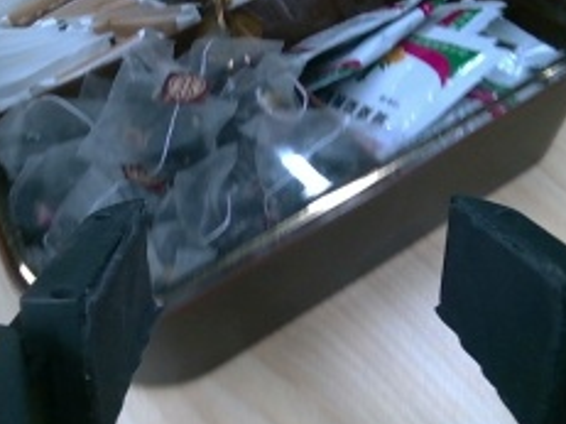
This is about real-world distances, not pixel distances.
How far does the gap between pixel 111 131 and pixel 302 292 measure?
0.097m

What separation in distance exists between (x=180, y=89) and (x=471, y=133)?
0.113 meters

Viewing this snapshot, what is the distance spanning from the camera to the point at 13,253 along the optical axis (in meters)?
0.168

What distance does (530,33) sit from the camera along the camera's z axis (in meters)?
0.249

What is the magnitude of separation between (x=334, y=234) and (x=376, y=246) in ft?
0.119

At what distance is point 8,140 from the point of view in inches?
7.90

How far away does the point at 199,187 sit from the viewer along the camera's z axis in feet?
0.626

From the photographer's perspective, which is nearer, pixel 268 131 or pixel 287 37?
pixel 268 131

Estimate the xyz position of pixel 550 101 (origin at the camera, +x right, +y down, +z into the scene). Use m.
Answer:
(0.102, -0.043, 0.209)

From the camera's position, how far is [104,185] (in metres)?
0.190

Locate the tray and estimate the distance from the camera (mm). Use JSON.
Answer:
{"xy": [469, 133], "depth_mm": 187}

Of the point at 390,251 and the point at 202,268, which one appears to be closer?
the point at 202,268

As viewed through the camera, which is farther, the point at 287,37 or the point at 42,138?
the point at 287,37

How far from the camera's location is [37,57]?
23.3 centimetres

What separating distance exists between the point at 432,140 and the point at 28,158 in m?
0.148

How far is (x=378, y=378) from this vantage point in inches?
7.98

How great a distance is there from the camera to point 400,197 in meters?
0.189

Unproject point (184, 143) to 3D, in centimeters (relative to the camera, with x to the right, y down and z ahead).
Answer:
(-3.7, -2.6, 19.9)
